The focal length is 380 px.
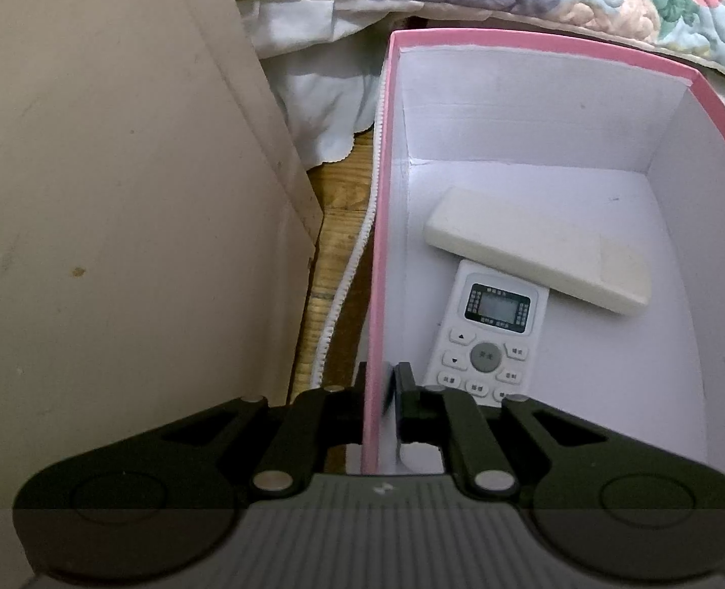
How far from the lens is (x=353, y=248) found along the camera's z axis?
259 mm

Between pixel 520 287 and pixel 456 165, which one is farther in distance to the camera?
pixel 456 165

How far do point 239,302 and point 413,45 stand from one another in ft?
0.554

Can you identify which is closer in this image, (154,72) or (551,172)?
(154,72)

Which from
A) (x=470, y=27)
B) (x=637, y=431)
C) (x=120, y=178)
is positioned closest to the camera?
(x=120, y=178)

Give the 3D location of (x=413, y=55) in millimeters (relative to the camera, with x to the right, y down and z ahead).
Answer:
(28, -139, 186)

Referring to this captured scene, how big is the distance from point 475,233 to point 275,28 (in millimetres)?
173

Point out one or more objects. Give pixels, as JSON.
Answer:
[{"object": "pink box", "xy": [383, 224]}]

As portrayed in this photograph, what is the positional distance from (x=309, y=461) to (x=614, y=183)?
28.5 cm

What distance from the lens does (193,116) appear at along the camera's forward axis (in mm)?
112

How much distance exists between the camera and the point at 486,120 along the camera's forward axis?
0.223m

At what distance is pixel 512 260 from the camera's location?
0.195 m

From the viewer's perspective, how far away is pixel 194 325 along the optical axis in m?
0.129

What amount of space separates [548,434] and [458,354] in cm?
12.4

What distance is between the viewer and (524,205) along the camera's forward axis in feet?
0.769

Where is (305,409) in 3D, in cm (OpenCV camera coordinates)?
(-1.4, 2.7, 8.6)

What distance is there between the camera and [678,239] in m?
0.191

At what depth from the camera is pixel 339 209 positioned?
276 millimetres
